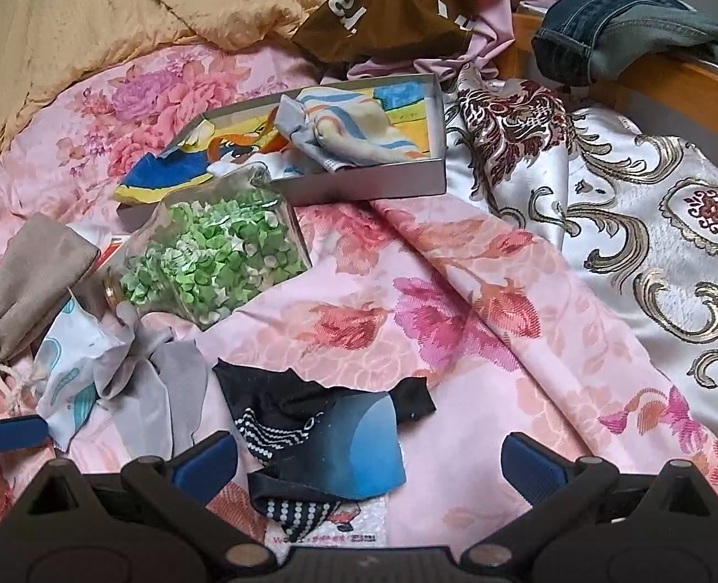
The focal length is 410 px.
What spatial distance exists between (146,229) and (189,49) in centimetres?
57.6

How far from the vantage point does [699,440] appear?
0.450 feet

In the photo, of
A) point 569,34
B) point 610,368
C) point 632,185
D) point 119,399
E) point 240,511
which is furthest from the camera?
point 569,34

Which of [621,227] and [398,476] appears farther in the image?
[621,227]

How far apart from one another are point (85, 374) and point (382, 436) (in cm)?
18.3

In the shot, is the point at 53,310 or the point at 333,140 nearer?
the point at 53,310

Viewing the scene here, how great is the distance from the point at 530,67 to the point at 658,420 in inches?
20.89

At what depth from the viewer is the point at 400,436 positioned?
19.7 cm

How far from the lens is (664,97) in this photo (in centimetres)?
29.6

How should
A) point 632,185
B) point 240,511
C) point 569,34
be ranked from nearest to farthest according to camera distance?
point 240,511 < point 632,185 < point 569,34

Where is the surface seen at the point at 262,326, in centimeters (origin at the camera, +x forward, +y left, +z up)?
(27.8, 6.6, -2.3)

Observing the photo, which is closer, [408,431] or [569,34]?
[408,431]

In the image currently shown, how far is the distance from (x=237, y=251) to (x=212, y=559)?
261 millimetres

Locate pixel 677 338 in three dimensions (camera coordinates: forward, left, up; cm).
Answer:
(20.3, -20.1, -2.4)

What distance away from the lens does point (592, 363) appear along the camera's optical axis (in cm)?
19.1

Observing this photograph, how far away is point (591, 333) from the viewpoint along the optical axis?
199mm

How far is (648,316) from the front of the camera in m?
0.215

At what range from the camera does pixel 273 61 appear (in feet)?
2.239

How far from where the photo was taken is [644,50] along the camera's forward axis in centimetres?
26.5

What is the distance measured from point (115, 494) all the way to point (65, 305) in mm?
249

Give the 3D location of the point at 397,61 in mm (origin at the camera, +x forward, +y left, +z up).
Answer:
(543, -53, 343)

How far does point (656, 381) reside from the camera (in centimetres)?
16.6

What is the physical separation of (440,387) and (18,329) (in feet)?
0.970
